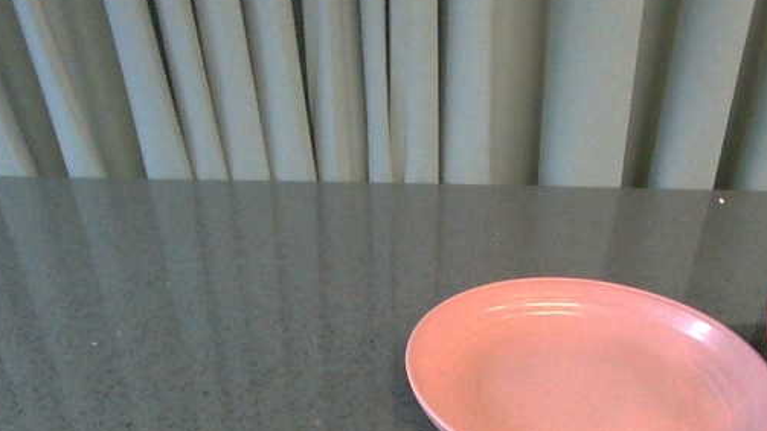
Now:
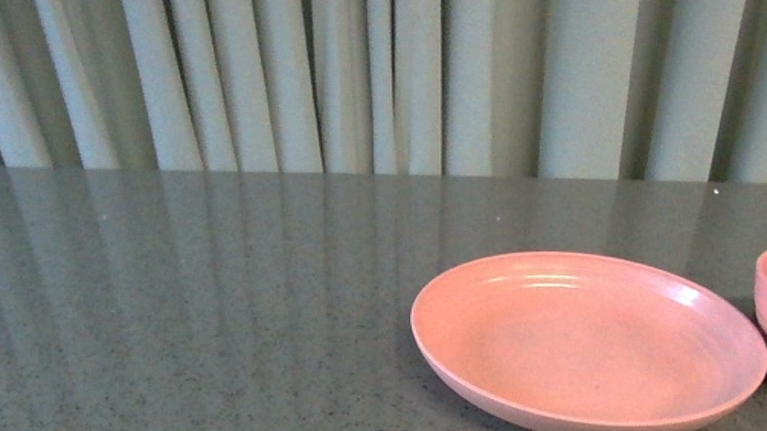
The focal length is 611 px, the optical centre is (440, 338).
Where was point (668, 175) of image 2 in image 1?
[672, 183]
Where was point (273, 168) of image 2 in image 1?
[265, 176]
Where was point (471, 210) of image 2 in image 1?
[469, 223]
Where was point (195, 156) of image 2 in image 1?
[184, 163]
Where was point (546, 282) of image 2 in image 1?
[548, 309]
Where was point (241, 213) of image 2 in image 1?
[231, 228]
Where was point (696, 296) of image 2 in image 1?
[706, 330]
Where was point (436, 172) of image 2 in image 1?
[433, 180]
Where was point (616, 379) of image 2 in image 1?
[622, 424]
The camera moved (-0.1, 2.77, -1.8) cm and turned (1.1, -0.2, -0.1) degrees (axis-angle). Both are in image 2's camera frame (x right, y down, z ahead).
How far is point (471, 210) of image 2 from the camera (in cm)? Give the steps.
Match in image 1: (469, 223)
Lens distortion: small
Without the rotation = (469, 223) rotated by (-1.1, 0.2, 0.1) degrees = (471, 235)
Shift in y = 235 - 210 = 25 px
Pixels from centre = 235 - 338 = -103 px
Depth = (focal length * move down - pixels from centre * move ahead) / shift = (611 * 2.77 - (-103) * (-1.8)) / 25 = (1692.47 - 185.4) / 25 = 1507.07 / 25 = 60.3 cm
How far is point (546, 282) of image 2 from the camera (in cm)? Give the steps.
Match in image 1: (548, 309)
Lens distortion: small
Without the rotation = (548, 309) rotated by (-1.1, 0.2, 0.1) degrees = (550, 321)
Shift in y = 321 - 282 = 39 px
Pixels from centre = 321 - 338 = -17 px
Depth = (focal length * move down - pixels from centre * move ahead) / shift = (611 * 2.77 - (-17) * (-1.8)) / 39 = (1692.47 - 30.6) / 39 = 1661.87 / 39 = 42.6 cm
